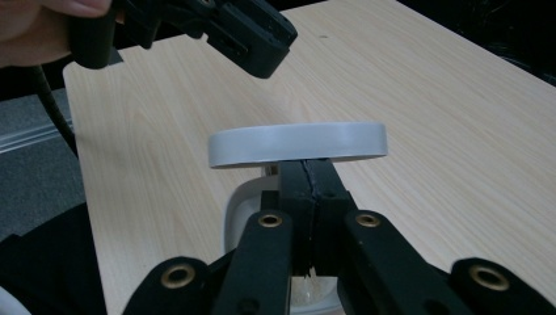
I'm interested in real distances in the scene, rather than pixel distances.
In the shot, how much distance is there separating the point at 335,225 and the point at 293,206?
12 mm

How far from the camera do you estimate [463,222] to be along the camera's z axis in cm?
26.6

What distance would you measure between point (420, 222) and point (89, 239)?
1.166 feet

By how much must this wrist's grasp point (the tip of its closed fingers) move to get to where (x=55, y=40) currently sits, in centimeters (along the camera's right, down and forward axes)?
(-14.8, -8.0, 6.5)

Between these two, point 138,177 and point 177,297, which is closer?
point 177,297

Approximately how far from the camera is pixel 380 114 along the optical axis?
35.4 centimetres

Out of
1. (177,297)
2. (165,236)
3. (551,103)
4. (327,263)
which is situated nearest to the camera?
(177,297)

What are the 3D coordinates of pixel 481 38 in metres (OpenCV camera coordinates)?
(1.193, -0.691, 1.651)

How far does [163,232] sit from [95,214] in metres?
0.07

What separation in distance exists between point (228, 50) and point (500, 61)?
482 millimetres

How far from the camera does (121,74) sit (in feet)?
1.28

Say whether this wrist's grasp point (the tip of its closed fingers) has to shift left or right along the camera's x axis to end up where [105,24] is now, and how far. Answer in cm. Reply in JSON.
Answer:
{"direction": "left", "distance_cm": 11.6}

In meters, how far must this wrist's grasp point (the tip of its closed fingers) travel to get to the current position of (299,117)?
0.24

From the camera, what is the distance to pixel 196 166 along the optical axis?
0.30 m

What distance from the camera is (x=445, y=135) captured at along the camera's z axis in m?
0.34

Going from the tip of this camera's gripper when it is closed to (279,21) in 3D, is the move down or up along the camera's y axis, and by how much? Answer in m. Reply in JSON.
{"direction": "up", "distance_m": 0.084}

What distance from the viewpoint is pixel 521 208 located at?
0.28 meters

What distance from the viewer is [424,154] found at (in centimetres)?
31.6

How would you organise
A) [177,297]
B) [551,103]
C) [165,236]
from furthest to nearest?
1. [551,103]
2. [165,236]
3. [177,297]

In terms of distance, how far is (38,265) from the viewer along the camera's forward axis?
30.6 cm

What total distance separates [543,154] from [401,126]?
0.16 metres

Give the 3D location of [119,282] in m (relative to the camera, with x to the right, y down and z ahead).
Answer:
(-0.125, 0.100, 0.225)

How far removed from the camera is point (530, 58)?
58.48 inches

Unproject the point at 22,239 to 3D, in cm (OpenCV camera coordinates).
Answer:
(-30.1, 9.7, 33.4)

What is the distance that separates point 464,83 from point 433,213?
236 mm

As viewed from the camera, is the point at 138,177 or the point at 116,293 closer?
the point at 116,293
